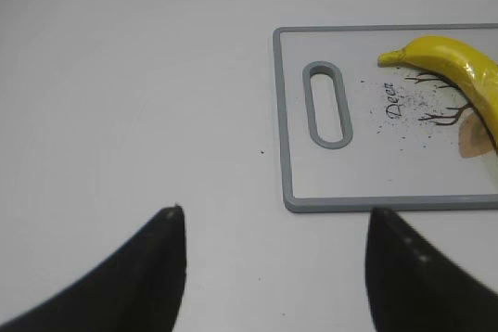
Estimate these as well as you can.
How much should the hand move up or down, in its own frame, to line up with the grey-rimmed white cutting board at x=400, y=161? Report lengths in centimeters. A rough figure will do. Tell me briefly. Move the gripper 10 cm down.
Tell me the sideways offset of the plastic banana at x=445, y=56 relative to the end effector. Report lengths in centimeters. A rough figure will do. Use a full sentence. The side offset from the fingertips to the plastic banana at x=445, y=56 works out to 17 cm right.
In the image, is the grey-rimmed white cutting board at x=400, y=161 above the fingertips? Yes.
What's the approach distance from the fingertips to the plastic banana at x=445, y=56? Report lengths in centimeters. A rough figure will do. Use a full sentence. To be level with the plastic banana at x=445, y=56, the gripper must still advance 34 cm.
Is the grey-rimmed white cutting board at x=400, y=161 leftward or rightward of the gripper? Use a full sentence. Aligning the TCP with the grey-rimmed white cutting board at x=400, y=161 requires a shift to the right.
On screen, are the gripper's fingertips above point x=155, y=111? No.
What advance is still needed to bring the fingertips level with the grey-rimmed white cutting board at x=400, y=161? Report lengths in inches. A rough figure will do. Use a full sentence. To be level with the grey-rimmed white cutting board at x=400, y=161, the gripper must still advance 10 in.
